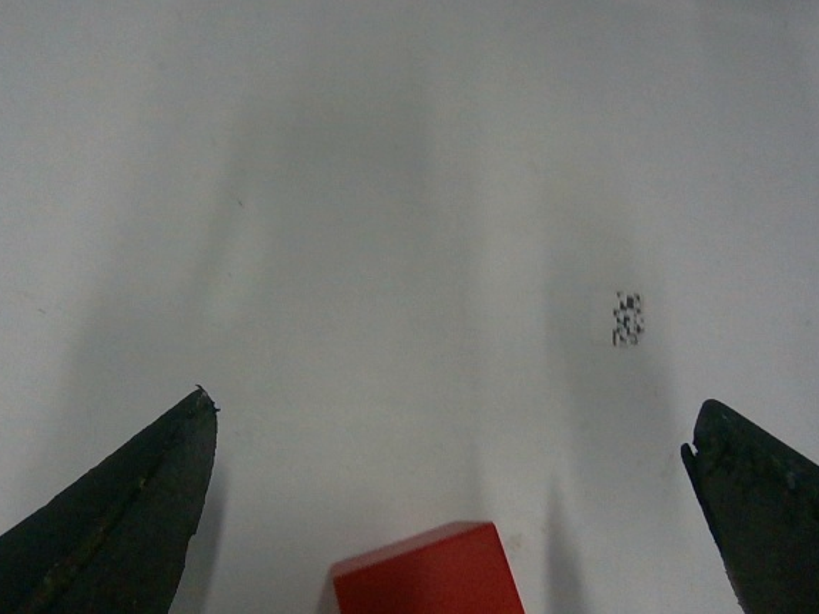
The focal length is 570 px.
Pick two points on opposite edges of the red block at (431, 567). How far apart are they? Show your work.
Real size ≈ 4.3 cm
Edges: (331, 567), (509, 567)
Size in the image = 509 − 331 = 178 px
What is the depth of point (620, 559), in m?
0.149
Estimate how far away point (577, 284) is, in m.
0.184
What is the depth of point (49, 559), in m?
0.063
